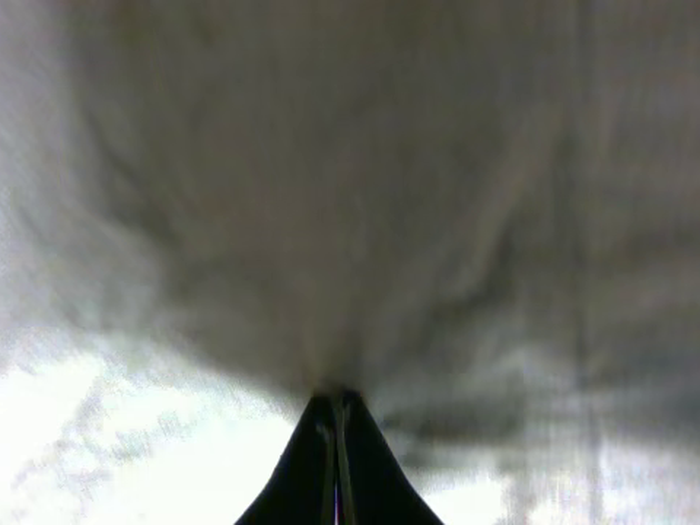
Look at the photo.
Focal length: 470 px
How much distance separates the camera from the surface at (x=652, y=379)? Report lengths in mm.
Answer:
Roughly 94 millimetres
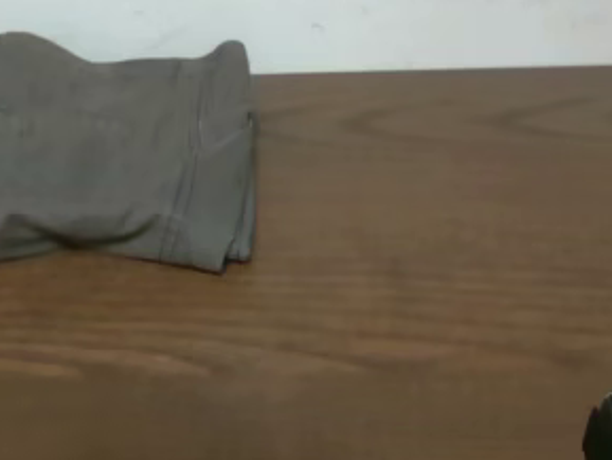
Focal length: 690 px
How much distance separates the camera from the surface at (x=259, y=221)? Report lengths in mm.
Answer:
Roughly 422 millimetres
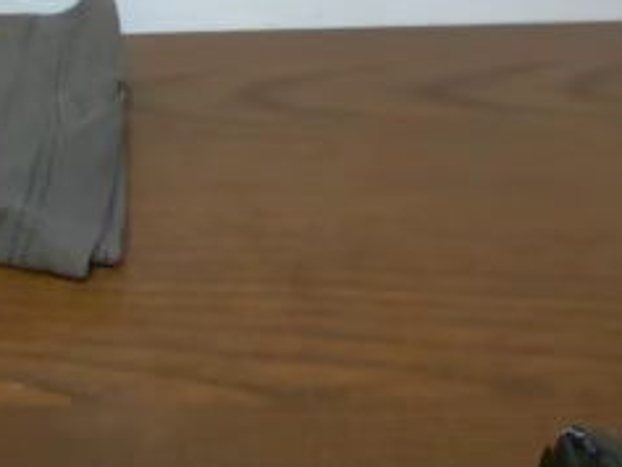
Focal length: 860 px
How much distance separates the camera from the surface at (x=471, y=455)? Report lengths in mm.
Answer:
Roughly 318 millimetres
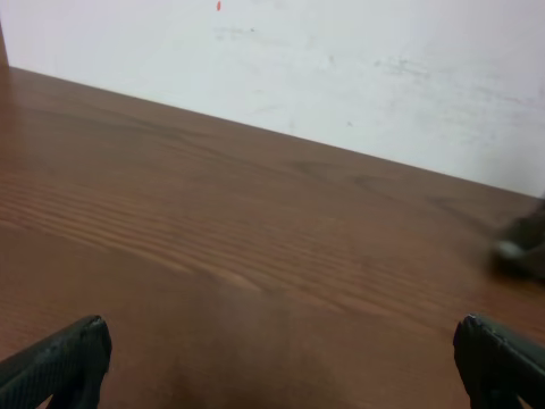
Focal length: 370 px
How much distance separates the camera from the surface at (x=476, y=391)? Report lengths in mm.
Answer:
Roughly 84 millimetres
